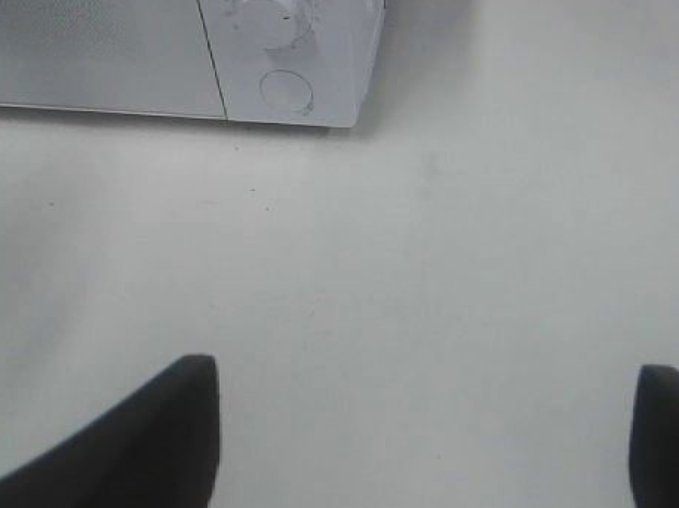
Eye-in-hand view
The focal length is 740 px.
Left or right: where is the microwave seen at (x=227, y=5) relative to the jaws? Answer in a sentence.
Aligning the TCP with the microwave seen at (x=227, y=5) requires a shift to the left.
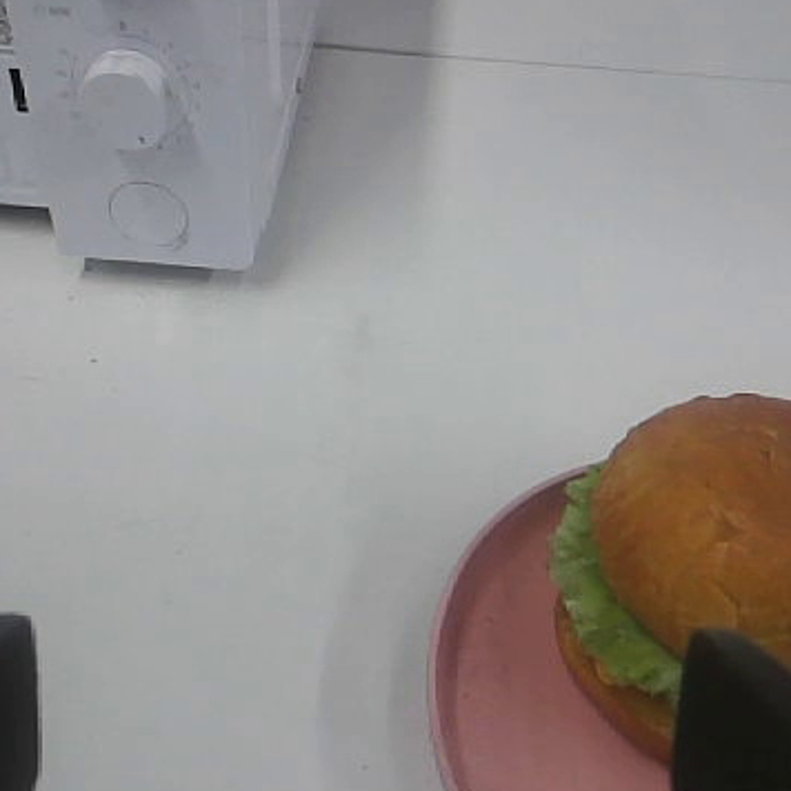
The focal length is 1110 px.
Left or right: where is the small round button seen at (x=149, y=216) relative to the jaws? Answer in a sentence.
Aligning the TCP with the small round button seen at (x=149, y=216) requires a shift to the left.
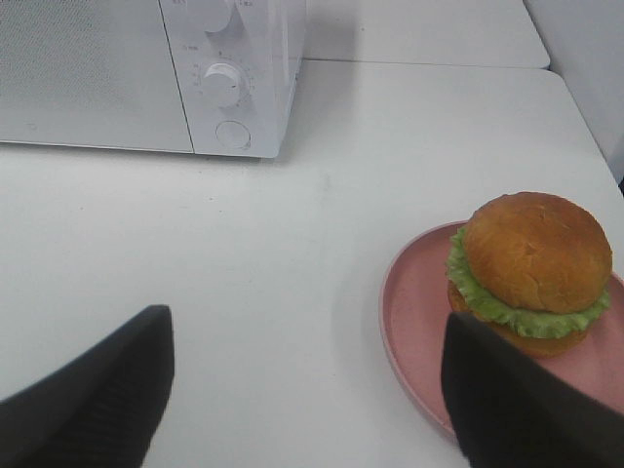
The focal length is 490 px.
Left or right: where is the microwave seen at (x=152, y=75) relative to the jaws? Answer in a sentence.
Aligning the TCP with the microwave seen at (x=152, y=75) requires a shift to the left.
